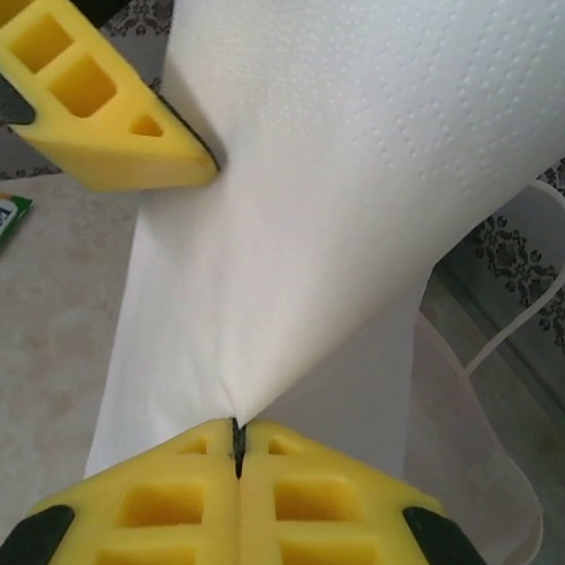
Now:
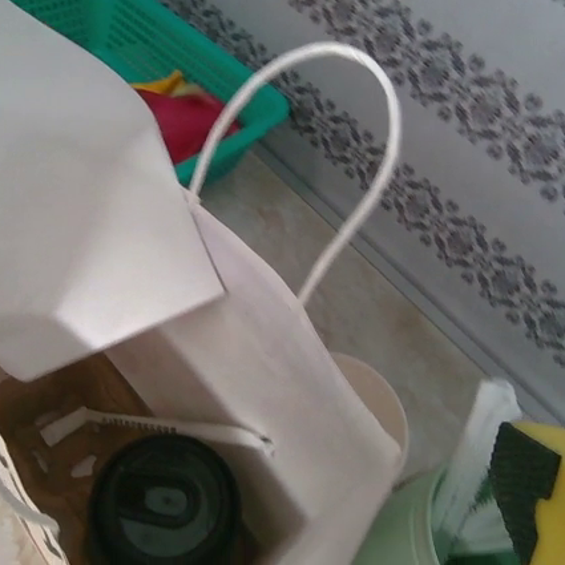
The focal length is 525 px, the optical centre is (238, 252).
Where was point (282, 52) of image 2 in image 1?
hidden
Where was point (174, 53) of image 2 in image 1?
hidden
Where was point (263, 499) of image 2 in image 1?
hidden
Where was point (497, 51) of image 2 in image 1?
out of view
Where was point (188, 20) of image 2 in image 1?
hidden
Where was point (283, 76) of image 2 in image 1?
hidden
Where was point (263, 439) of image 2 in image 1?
hidden
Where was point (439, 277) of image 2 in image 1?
out of view
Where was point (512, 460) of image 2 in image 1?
on the gripper
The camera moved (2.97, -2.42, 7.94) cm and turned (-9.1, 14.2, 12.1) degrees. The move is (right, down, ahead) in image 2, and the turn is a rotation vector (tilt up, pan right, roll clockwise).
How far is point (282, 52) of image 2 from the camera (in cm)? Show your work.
Match in image 1: hidden, so can't triangulate
Depth by eye ~ 62.4 cm
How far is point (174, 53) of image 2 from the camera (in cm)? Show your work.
Match in image 1: hidden, so can't triangulate
Depth by eye ~ 65.3 cm
